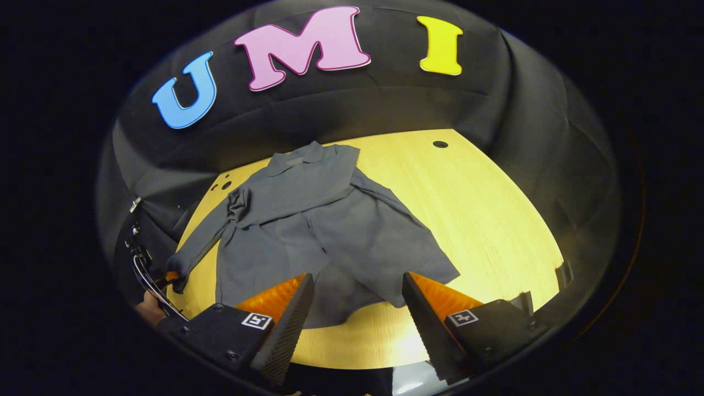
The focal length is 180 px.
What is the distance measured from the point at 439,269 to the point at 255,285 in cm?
34.0

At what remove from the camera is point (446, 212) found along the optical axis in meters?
0.33

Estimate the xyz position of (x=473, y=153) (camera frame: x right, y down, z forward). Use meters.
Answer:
(0.399, -0.183, 0.464)

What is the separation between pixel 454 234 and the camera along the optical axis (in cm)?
29.4

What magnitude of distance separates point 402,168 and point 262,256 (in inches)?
17.14

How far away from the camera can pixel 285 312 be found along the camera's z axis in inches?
3.09

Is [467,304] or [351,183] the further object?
[351,183]

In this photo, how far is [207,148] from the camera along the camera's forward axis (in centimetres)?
53.3

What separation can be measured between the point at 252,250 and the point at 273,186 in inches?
9.55

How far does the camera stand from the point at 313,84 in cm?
40.8

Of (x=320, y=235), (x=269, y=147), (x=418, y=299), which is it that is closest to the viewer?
(x=418, y=299)

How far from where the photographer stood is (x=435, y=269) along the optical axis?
0.25 m

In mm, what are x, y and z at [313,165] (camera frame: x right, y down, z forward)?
(-128, -137, 552)

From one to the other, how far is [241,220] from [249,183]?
7.39 inches

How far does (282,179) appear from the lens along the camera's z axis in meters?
0.52

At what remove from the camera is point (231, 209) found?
40.6 cm

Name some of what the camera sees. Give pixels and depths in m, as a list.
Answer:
- grey long-sleeved garment (341, 230): 0.336 m
- yellow wooden table (483, 208): 0.316 m

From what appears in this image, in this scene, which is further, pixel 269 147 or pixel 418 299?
pixel 269 147
